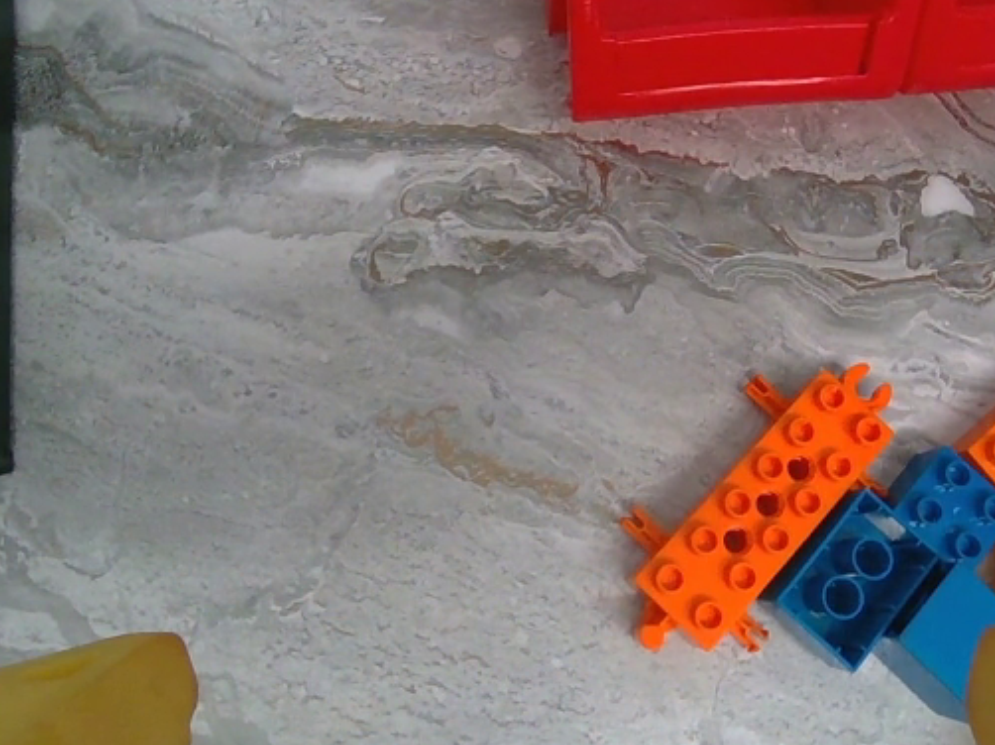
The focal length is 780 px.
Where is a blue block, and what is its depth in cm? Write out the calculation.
Position in the image: (863, 569)
Edges: (811, 633), (897, 524)
Apparent size = √((897 - 811)² + (633 - 524)²) = 139 px
Physical size ≈ 4.5 cm
Distance from the camera = focal length · physical size / apparent size = 780 · 4.5 / 139 = 25.3 cm
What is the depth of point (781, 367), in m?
0.279
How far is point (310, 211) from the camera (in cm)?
27.9
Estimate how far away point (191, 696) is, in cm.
9.3
